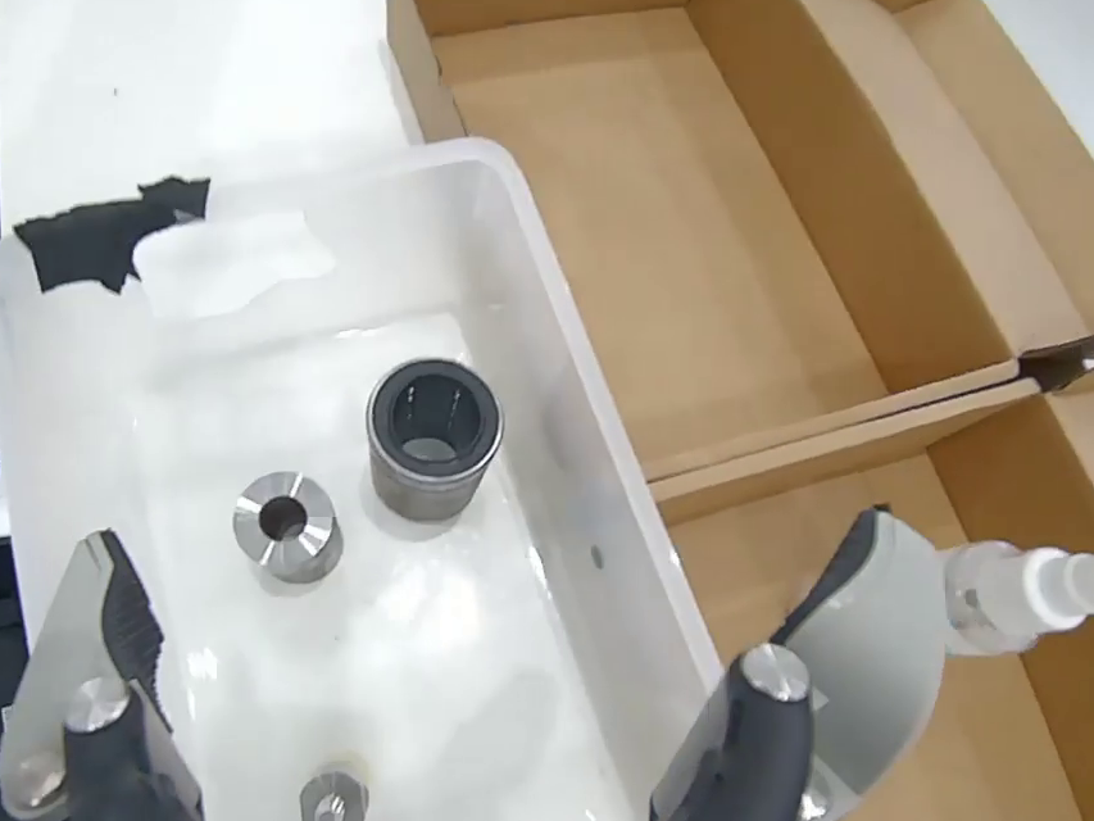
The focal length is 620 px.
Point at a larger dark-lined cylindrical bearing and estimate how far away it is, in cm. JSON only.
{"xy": [435, 416], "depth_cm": 25.5}
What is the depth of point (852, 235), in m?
0.325
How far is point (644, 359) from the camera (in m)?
0.319
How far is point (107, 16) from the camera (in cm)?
35.8
